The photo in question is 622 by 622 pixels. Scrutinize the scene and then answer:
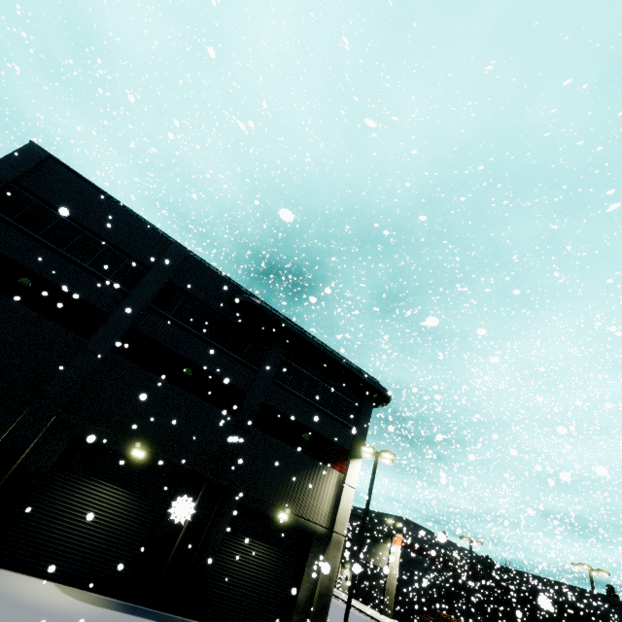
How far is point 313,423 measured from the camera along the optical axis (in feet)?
63.8

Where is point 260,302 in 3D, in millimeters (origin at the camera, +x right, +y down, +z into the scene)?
(-3023, -499, 18781)

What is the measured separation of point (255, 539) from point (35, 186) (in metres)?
20.7

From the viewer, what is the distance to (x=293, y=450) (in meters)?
18.1

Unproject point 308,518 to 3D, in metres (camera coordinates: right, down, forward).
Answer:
(-0.13, 11.52, 17.27)

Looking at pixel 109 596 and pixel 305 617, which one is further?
pixel 305 617

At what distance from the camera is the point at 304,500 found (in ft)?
57.4

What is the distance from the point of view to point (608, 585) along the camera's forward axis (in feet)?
222

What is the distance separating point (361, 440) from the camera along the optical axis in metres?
20.8

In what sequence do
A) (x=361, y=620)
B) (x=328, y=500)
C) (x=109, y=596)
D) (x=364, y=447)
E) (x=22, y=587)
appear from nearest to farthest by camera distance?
1. (x=22, y=587)
2. (x=109, y=596)
3. (x=328, y=500)
4. (x=364, y=447)
5. (x=361, y=620)

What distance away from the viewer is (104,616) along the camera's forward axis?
10.3 meters

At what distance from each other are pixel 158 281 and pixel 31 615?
13.0 m

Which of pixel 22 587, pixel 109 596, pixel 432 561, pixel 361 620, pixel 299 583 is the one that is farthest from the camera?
pixel 432 561

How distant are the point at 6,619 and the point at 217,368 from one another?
420 inches

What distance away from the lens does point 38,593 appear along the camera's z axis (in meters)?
10.0

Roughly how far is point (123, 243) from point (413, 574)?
52.4m

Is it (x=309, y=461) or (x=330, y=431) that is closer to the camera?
(x=309, y=461)

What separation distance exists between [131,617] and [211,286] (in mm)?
14526

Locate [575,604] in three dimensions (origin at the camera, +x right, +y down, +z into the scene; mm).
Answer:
(35579, 39366, 41781)

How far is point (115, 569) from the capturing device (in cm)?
1253

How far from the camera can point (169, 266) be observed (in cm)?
1742

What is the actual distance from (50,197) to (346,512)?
2332 centimetres

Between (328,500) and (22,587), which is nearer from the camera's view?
(22,587)
